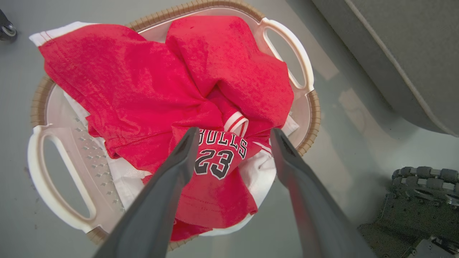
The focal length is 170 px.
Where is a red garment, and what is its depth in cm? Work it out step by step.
Location: (153, 89)
Edges: (111, 157), (256, 45)
Span in pixels = sqrt((256 - 111)^2 + (157 - 45)^2) = 183 px
Actual span ≈ 22.8 cm
Depth = focal length * actual span / span in pixels = 170 * 22.8 / 183 = 21.2 cm
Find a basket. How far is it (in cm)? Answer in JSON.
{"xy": [58, 125], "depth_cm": 17.7}
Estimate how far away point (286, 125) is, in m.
0.253
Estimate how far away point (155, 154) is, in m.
0.213
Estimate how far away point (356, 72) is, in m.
0.435
